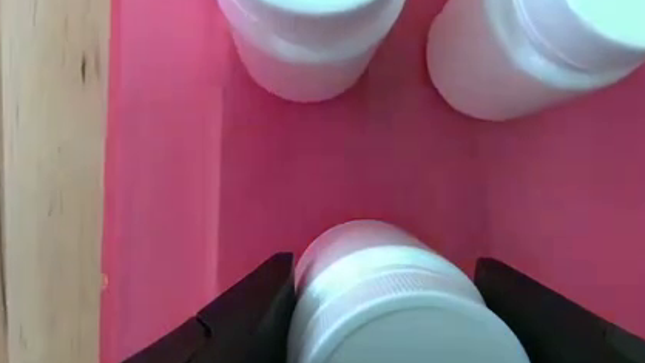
What is the direct line distance between point (547,169) and point (570,45)?
(1) 13.5 centimetres
(2) 4.4 centimetres
(3) 2.5 centimetres
(4) 7.7 centimetres

4

how far point (563,132) from point (263,314)
(1) 22.8 centimetres
(2) 6.7 centimetres
(3) 3.6 centimetres
(4) 12.3 centimetres

4

camera distance: point (165,207) less than point (570,45)?
(1) No
(2) Yes

1

what is distance between point (165,207) and point (315,354)
(1) 9.3 centimetres
(2) 2.8 centimetres
(3) 6.2 centimetres
(4) 4.1 centimetres

1

distance camera point (315,354)
(1) 3.5 centimetres
(2) 6.9 centimetres

2

distance camera point (563,132)
(1) 15.7 centimetres
(2) 28.5 centimetres

1

32 centimetres: is point (547,169) farther than that from the camera?
(1) No
(2) Yes

1

